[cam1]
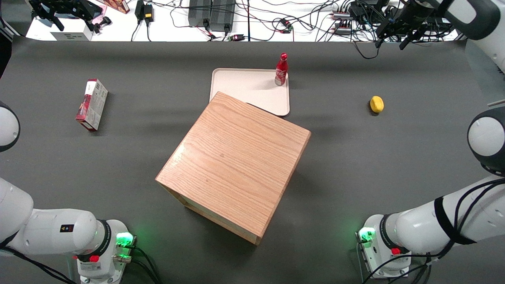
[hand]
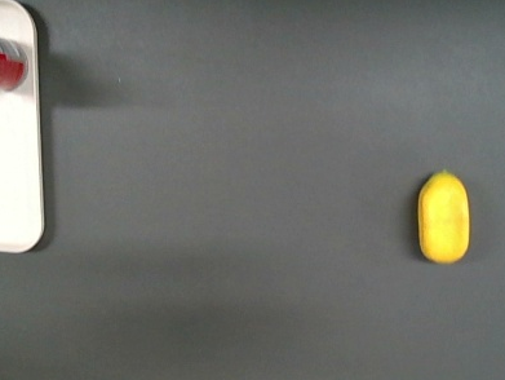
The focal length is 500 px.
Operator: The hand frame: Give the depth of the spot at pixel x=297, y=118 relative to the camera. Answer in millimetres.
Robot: Roughly 503 mm
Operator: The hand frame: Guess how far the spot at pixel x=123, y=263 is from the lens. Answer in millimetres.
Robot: Roughly 550 mm
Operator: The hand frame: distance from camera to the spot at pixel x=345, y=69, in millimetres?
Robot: Roughly 490 mm
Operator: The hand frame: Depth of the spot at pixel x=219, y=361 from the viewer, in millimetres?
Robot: Roughly 549 mm
